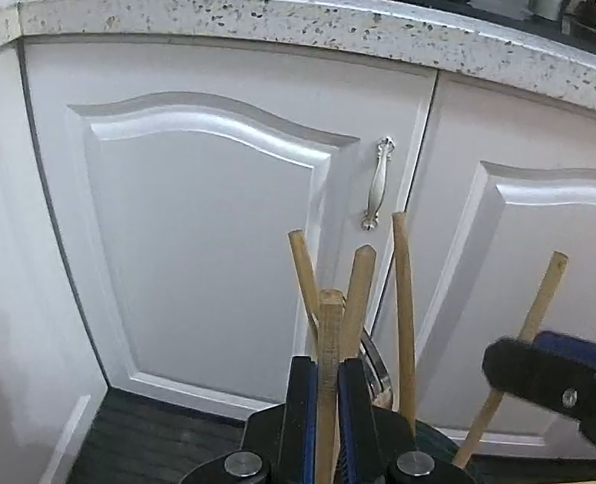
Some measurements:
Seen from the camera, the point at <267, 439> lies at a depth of 8.9cm.
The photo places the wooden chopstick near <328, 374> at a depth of 11.6cm.
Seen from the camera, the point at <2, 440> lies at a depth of 50.3cm.
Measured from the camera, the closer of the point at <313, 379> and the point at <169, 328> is the point at <313, 379>.
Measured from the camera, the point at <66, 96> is 47.2cm away.
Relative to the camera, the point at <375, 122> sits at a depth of 43.5cm.
